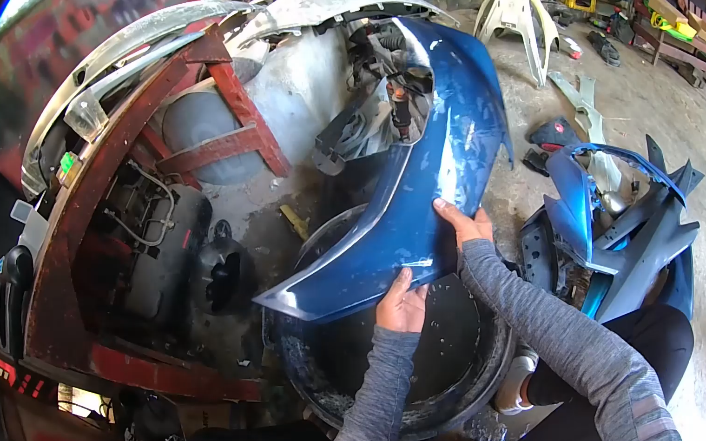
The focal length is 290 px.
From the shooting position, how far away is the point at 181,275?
30.14 inches

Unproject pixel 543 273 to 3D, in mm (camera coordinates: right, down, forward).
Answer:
(501, 141, 629)

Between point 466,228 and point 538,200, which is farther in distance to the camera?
point 538,200

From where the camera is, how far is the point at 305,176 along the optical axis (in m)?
1.051

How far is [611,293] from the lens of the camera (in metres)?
0.449

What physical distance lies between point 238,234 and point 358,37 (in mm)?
1155

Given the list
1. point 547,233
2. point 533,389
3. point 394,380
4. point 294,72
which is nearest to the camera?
point 394,380

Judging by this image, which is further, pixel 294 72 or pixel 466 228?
pixel 294 72

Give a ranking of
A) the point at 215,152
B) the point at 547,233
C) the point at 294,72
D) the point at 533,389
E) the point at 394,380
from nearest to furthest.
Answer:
the point at 394,380
the point at 533,389
the point at 547,233
the point at 294,72
the point at 215,152

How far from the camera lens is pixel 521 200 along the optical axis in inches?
30.85

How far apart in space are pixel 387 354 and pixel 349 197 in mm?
486

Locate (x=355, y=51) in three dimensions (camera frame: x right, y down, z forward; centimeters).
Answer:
(-1.0, -88.6, 131.9)

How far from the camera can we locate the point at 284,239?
3.221 ft

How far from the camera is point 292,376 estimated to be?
1.592 ft

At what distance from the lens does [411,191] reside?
402 mm

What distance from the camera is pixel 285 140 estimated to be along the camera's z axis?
3.190 feet

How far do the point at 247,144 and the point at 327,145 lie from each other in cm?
31.3

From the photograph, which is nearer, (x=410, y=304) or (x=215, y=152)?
(x=410, y=304)

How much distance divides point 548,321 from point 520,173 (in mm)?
734

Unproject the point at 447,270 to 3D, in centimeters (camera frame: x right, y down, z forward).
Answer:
(14.7, 7.8, 42.9)

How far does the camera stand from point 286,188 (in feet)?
3.467

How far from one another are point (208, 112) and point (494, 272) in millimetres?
989

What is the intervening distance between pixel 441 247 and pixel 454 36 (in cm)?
35.7
